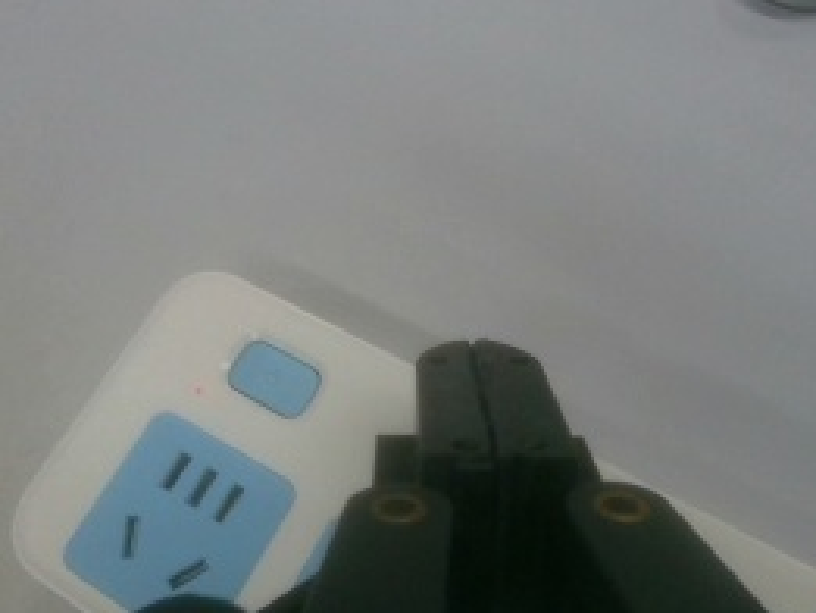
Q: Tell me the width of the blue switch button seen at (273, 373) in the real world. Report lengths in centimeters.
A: 1.1 centimeters wide.
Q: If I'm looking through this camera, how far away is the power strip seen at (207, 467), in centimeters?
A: About 13.0 centimeters.
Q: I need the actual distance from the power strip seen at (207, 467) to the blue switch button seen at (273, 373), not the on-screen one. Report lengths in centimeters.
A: The distance is about 2.2 centimeters.
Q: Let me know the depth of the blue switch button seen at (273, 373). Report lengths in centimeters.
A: That's 13.6 centimeters.
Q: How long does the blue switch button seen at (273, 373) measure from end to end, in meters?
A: That's around 0.018 meters.
